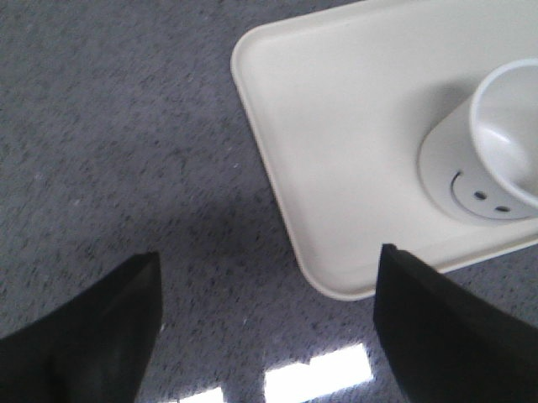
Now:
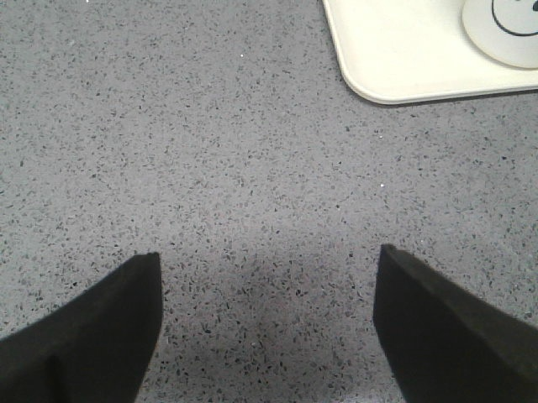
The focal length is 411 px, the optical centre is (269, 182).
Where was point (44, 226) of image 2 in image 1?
out of view
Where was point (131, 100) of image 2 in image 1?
hidden
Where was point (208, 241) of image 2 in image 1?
out of view
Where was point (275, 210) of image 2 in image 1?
out of view
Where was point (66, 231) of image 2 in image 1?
out of view
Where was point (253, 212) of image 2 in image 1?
out of view
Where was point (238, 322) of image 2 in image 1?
out of view
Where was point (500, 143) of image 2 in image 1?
hidden
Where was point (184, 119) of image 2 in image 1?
hidden
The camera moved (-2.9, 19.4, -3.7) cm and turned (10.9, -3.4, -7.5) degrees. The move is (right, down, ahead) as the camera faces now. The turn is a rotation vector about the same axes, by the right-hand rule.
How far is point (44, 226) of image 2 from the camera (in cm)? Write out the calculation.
Match in image 1: out of view, so can't triangulate
Depth ~ 25.3 cm
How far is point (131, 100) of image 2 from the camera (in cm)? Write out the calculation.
Match in image 1: hidden, so can't triangulate
Depth ~ 29.3 cm
